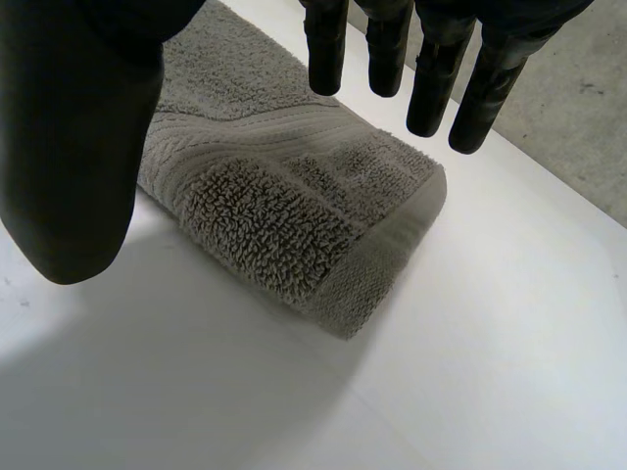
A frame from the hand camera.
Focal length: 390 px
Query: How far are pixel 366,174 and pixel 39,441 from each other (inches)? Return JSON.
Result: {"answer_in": 7}
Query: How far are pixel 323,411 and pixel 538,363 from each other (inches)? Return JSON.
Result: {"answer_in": 5}
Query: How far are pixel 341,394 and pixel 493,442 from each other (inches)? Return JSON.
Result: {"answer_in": 3}
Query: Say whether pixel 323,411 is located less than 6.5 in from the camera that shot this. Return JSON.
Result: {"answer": true}
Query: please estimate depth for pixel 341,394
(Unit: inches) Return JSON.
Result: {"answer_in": 5}
